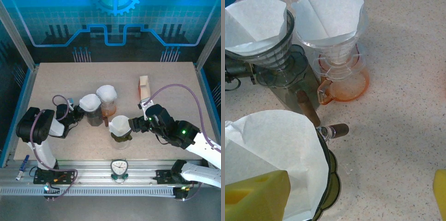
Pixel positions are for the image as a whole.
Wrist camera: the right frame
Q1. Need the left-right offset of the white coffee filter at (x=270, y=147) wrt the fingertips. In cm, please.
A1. left: 8.6

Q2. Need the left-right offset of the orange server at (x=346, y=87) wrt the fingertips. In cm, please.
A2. left: 2.9

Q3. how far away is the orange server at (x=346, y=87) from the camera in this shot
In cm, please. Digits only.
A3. 39.9

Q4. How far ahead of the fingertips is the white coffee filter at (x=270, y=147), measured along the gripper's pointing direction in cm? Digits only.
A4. 7.0

